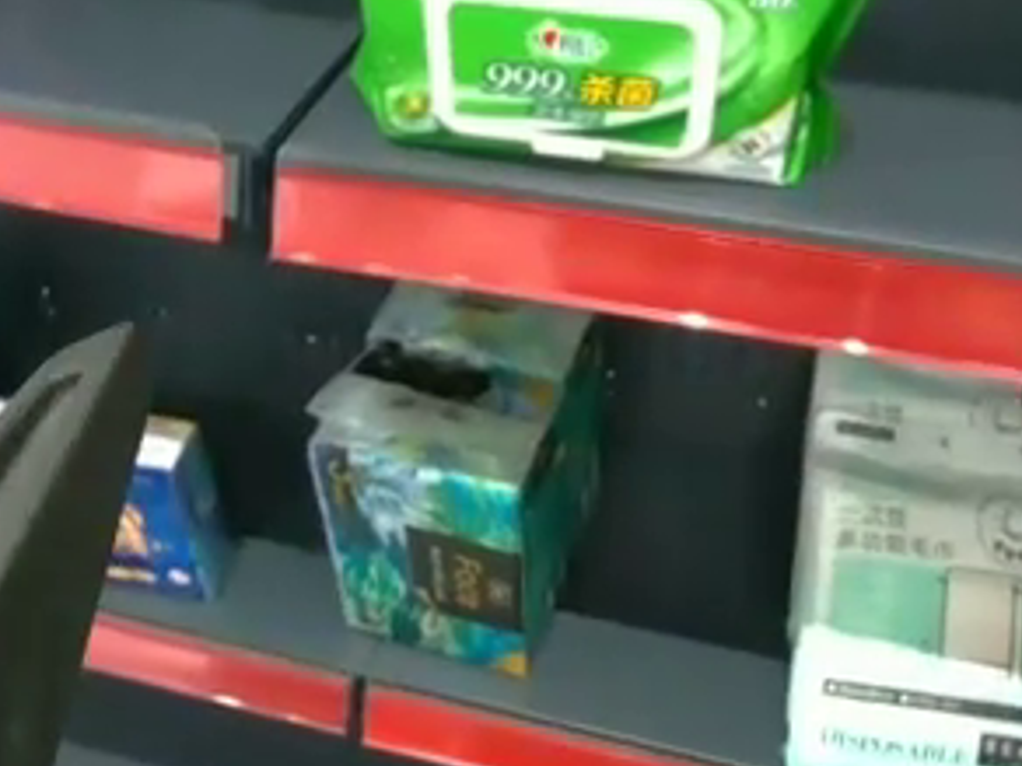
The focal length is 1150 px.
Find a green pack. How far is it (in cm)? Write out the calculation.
Position in the image: (600, 8)
Edges: (359, 10), (845, 38)
Apparent size = √((845 − 359)² + (38 − 10)²) = 487 px
True size ≈ 18.9 cm
Distance = focal length × true size / apparent size = 1150 × 18.9 / 487 = 44.6 cm
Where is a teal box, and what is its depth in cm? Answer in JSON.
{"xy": [460, 487], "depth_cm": 64.2}
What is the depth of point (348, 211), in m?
0.485
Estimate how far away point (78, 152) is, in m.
0.506
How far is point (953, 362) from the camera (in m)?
0.450
